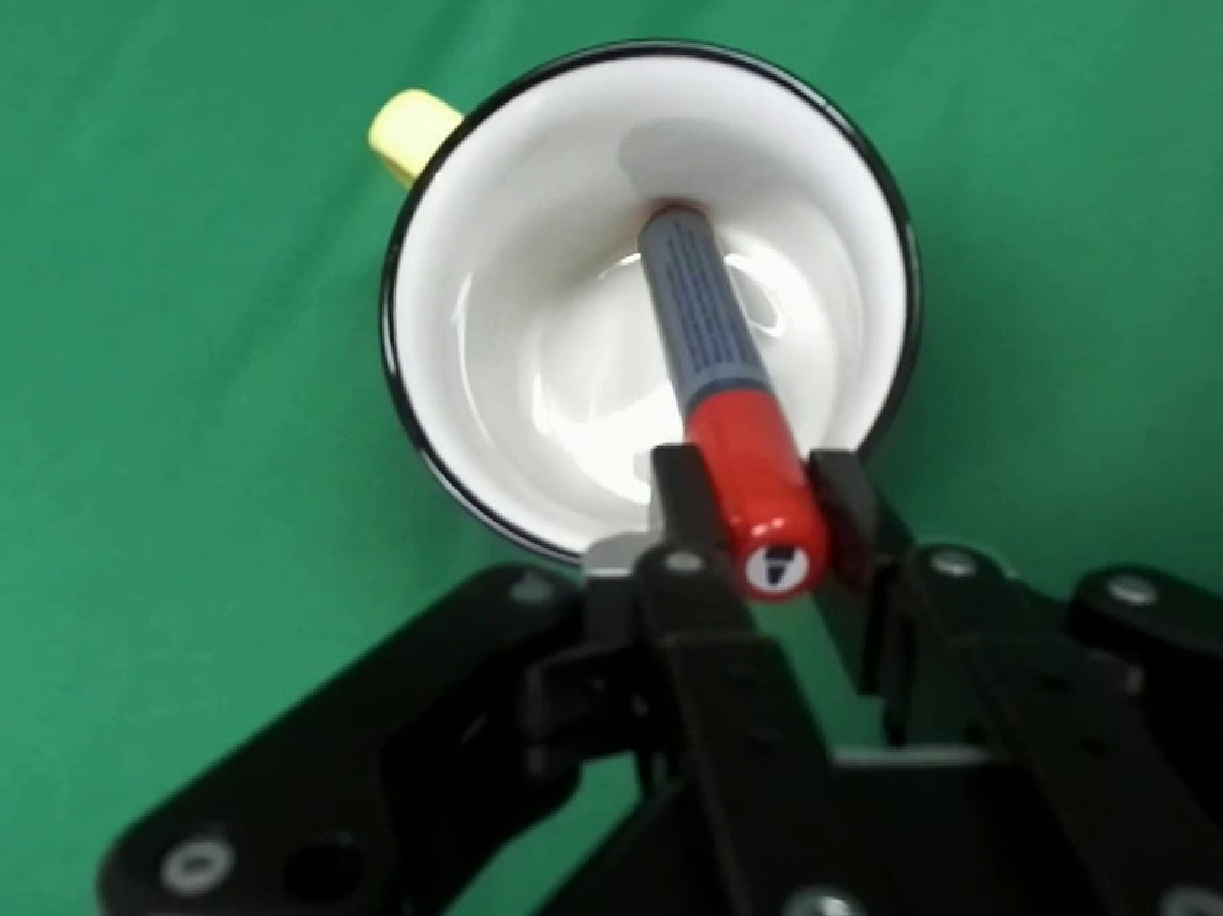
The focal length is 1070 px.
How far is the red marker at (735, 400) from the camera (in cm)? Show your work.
Physical size ~ 1.5 cm
Opposite edges: (684, 419), (770, 387)
Size in the image = sqrt((770 - 684)**2 + (419 - 387)**2) = 92 px
Depth = focal length * physical size / size in the image = 1070 * 1.5 / 92 = 17.4 cm
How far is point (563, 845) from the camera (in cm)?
25.7
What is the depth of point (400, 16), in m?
0.304
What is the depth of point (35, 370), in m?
0.307
